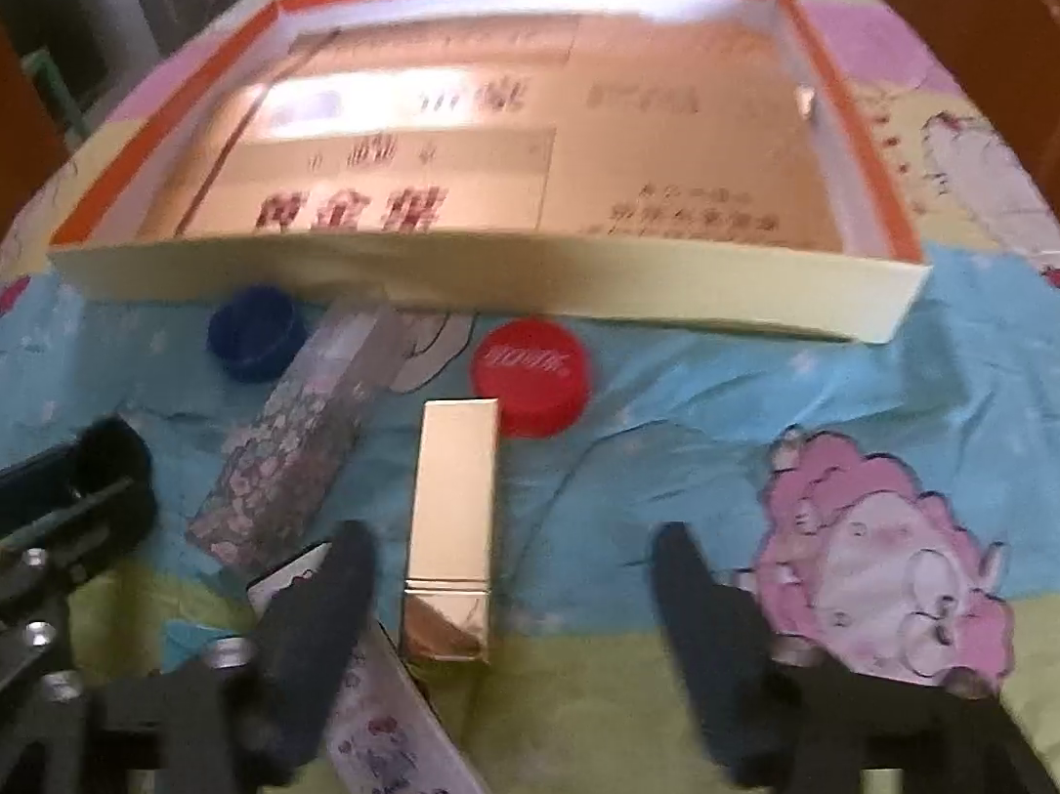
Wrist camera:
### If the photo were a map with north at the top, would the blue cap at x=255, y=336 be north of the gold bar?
yes

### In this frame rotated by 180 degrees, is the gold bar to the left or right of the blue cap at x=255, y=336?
left

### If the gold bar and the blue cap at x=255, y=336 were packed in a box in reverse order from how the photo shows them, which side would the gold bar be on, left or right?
left

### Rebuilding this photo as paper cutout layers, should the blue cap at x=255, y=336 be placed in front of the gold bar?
no

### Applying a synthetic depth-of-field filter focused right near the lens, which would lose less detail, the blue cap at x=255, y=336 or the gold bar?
the gold bar

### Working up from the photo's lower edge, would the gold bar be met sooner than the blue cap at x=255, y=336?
yes

